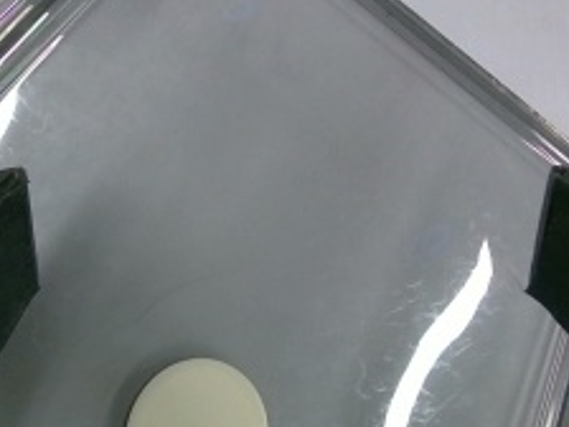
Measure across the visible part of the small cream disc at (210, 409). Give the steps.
Actual size ≈ 3.3 cm
Edges: (130, 409), (265, 409)
Size in the image = 265 - 130 = 135 px
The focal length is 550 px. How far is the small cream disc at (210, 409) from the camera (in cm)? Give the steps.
Distance = focal length * actual size / size in the image = 550 * 3.3 / 135 = 13.4 cm
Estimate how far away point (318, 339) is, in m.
0.152
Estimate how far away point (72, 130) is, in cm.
14.5
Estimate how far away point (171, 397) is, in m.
0.131
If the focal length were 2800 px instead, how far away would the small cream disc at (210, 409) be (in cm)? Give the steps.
Distance = focal length * actual size / size in the image = 2800 * 3.3 / 135 = 68.4 cm
